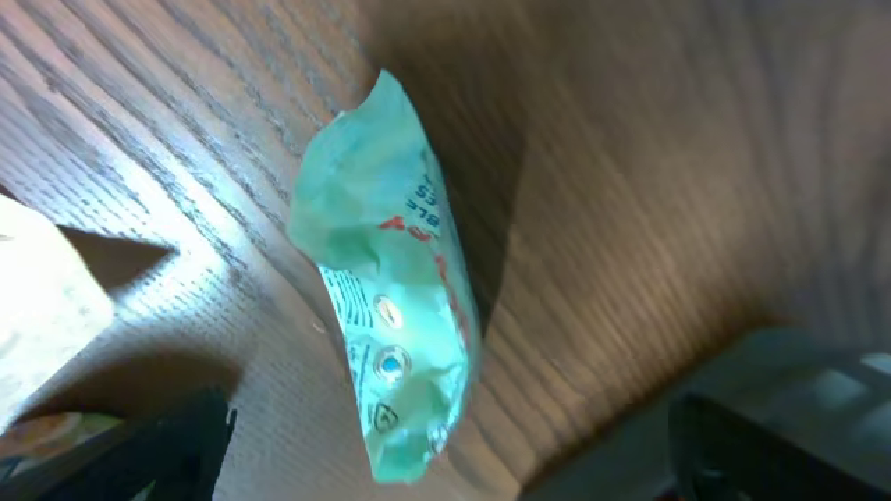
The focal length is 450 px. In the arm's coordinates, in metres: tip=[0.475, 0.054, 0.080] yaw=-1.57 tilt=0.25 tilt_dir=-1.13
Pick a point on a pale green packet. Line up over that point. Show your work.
Pale green packet: at (390, 320)
Spot straight below the gripper: (413, 318)
Offset right in the image ≈ -0.006 m
Offset up in the image ≈ -0.007 m
Image right, in the arm's axes = (cos(yaw), sin(yaw)) = (cos(-1.57), sin(-1.57)) = (0.001, -1.000)
Image up, in the arm's axes = (-sin(yaw), cos(yaw)) = (1.000, 0.001)
Move = offset right × image right + offset up × image up = -0.006 × (0.001, -1.000) + (-0.007) × (1.000, 0.001) = (-0.007, 0.006) m
Goal = tip + move = (0.475, 0.054) + (-0.007, 0.006) = (0.468, 0.060) m
Length of the move = √((-0.007)² + 0.006²) = 0.009 m
Lined up before the move (within 0.02 m)? 0.009 < 0.02, so yes
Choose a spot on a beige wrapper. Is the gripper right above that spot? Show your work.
Beige wrapper: at (43, 320)
Spot straight below the gripper: (413, 318)
Offset right in the image ≈ -0.113 m
Offset up in the image ≈ -0.005 m
Image right, in the arm's axes = (cos(yaw), sin(yaw)) = (cos(-1.57), sin(-1.57)) = (0.001, -1.000)
Image up, in the arm's axes = (-sin(yaw), cos(yaw)) = (1.000, 0.001)
Move = offset right × image right + offset up × image up = -0.113 × (0.001, -1.000) + (-0.005) × (1.000, 0.001) = (-0.005, 0.113) m
Goal = tip + move = (0.475, 0.054) + (-0.005, 0.113) = (0.470, 0.167) m
Length of the move = √((-0.005)² + 0.113²) = 0.113 m
Lined up (within 0.02 m)? 0.113 ≥ 0.02, so no
